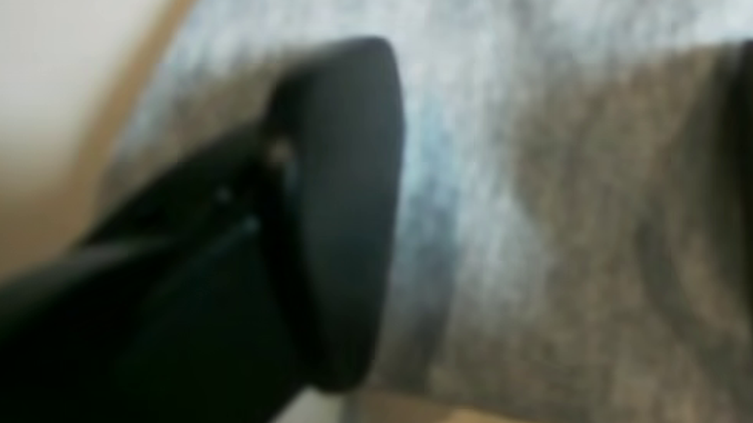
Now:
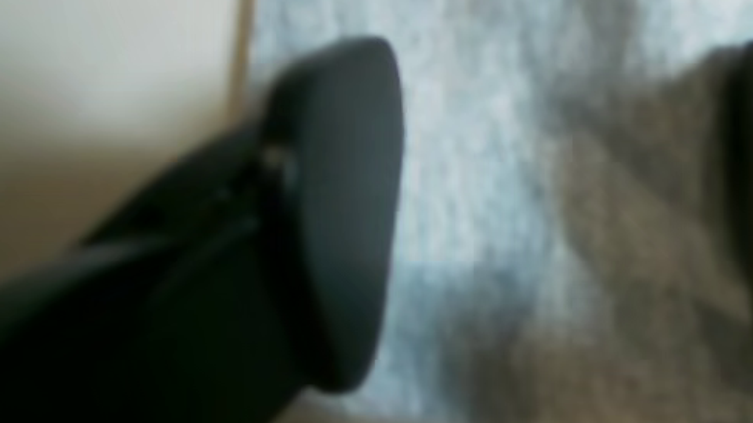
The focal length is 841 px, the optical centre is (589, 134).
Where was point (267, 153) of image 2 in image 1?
on the gripper
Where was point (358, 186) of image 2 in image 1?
on the gripper
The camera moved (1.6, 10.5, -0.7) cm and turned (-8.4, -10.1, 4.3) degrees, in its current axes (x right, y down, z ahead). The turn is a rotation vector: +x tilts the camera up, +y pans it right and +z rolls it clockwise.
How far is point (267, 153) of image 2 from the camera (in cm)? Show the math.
In image 1: it moves with the camera, so can't triangulate
Depth ≈ 8.5 cm
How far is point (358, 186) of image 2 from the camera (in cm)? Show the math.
In image 1: it moves with the camera, so can't triangulate
Depth ≈ 9.9 cm
